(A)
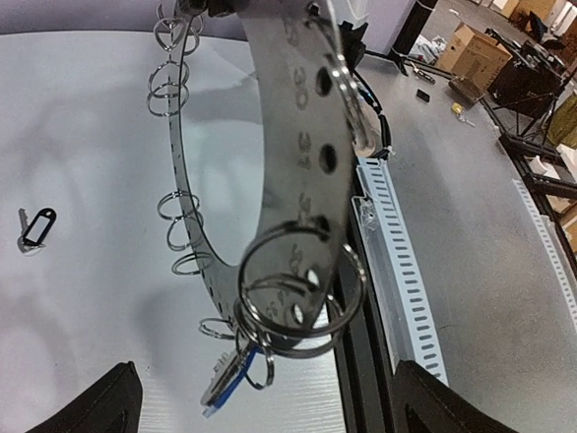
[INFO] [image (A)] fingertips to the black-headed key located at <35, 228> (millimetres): 297
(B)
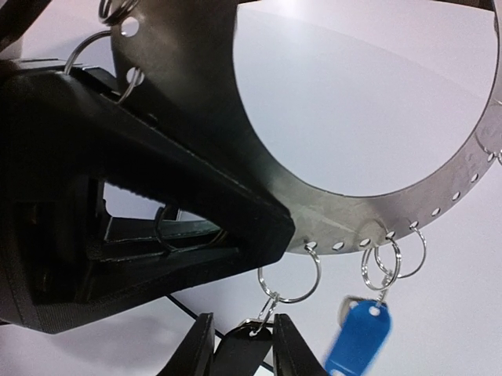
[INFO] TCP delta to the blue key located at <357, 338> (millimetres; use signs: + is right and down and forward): (47, 10, -4)
